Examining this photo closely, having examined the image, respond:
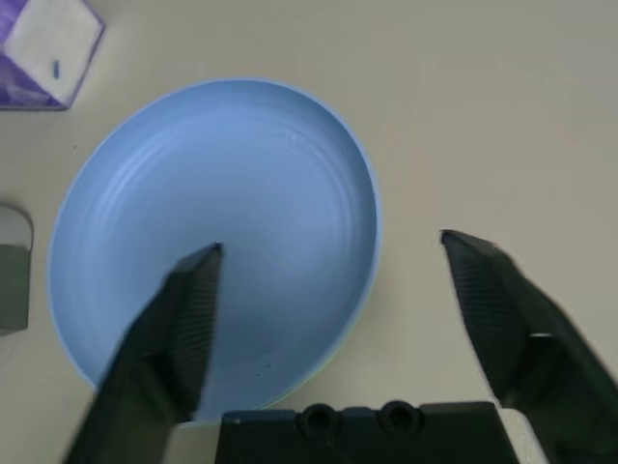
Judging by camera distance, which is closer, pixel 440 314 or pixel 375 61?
pixel 440 314

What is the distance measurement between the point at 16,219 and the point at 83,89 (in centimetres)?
12.2

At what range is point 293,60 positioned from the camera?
0.285m

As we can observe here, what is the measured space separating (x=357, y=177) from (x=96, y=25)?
27.7 cm

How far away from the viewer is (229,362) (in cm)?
20.2

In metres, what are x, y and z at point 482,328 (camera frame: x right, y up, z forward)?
(0.044, -0.024, 0.094)

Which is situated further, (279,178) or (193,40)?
(193,40)

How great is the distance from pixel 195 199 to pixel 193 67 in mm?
126

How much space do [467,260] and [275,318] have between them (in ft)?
0.415

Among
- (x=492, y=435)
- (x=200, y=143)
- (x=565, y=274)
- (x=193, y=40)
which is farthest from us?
(x=193, y=40)

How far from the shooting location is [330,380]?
199mm

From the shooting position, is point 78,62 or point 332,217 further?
point 78,62

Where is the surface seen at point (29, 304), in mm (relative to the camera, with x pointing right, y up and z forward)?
(-183, -49, 250)

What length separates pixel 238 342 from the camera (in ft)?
0.677

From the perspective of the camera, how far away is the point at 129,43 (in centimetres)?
32.7

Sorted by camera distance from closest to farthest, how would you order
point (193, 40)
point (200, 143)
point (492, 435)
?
1. point (492, 435)
2. point (200, 143)
3. point (193, 40)

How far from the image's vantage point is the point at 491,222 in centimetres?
21.4

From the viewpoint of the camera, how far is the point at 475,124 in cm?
23.8

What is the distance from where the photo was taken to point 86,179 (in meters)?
0.237

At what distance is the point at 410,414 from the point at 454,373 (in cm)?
14.4

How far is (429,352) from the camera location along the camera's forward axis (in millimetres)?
196

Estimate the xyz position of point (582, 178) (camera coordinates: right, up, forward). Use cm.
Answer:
(15.9, 3.0, 21.4)

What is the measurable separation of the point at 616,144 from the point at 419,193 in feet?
0.375
